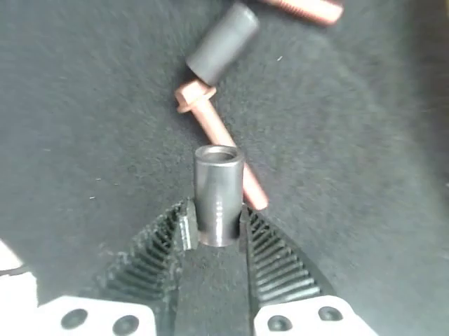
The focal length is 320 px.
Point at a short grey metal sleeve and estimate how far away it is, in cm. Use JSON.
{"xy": [219, 164], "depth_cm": 11.4}
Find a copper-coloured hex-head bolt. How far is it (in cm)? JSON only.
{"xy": [192, 94], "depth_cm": 15.9}
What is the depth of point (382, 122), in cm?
17.3
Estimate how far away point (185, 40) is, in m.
0.164
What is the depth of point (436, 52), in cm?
15.8
